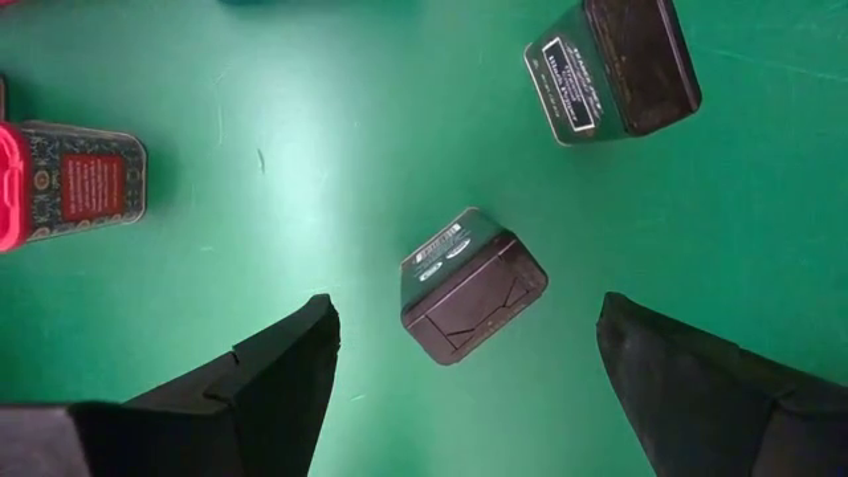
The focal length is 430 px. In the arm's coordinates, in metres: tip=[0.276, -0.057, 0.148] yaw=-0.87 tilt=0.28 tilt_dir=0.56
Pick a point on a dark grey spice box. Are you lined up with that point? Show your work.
Dark grey spice box: at (473, 284)
Where the gripper would land: (448, 281)
Gap right in the picture ≈ 0.009 m
Gap up in the picture ≈ -0.001 m
Picture right, in the arm's axes = (cos(yaw), sin(yaw)) = (cos(-0.87), sin(-0.87)) = (0.645, -0.764)
Picture up, in the arm's axes = (-sin(yaw), cos(yaw)) = (0.764, 0.645)
Move = gap right × picture right + gap up × picture up = 0.009 × (0.645, -0.764) + (-0.001) × (0.764, 0.645) = (0.005, -0.008) m
Target = tip + move = (0.276, -0.057) + (0.005, -0.008) = (0.281, -0.065) m
Distance to move = √(0.005² + (-0.008)²) = 0.009 m
Lined up (within 0.02 m)? 0.009 < 0.02, so yes
